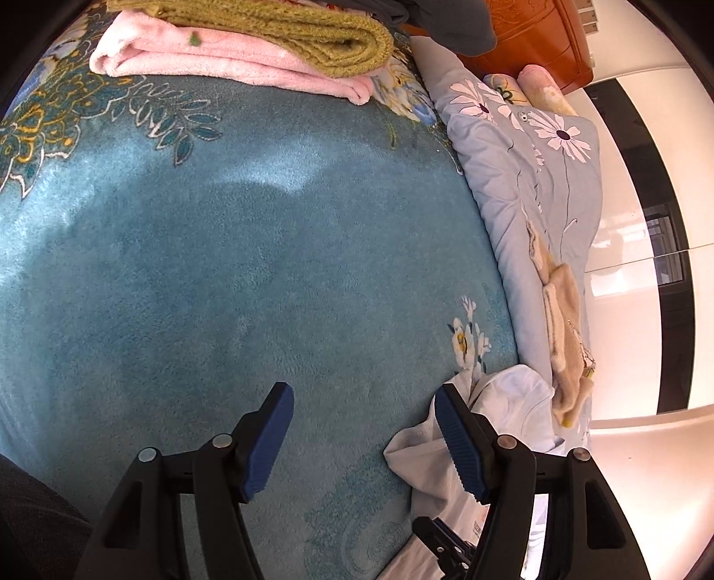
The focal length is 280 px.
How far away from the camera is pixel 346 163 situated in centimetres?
22.8

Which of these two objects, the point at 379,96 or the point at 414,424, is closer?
the point at 414,424

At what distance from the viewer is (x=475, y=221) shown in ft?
1.244

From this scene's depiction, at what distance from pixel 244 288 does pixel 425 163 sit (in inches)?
11.59

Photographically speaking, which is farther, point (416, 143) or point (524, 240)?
point (524, 240)

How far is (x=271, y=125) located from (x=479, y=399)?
13.97 inches

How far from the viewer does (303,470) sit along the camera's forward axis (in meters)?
0.159

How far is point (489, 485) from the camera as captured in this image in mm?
60

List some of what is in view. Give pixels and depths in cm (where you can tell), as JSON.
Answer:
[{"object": "grey flowered quilt", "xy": [527, 178], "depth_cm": 46.6}, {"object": "blanket", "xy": [232, 267], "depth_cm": 15.2}, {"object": "wooden cabinet", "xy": [530, 40]}, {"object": "beige garment", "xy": [564, 338], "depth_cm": 42.8}, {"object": "pale shirt", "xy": [504, 415], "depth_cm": 31.7}]

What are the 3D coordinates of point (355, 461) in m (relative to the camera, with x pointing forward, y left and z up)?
(0.186, 0.004, -0.111)

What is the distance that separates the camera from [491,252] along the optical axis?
395 millimetres

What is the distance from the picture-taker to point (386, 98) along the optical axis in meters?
0.301

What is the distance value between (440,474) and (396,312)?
146mm

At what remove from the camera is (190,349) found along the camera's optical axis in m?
0.129

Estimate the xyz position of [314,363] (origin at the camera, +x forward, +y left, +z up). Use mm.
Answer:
(180, 31, -33)

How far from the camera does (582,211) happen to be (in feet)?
2.125

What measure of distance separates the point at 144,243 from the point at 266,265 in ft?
0.264

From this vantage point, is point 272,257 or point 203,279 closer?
point 203,279
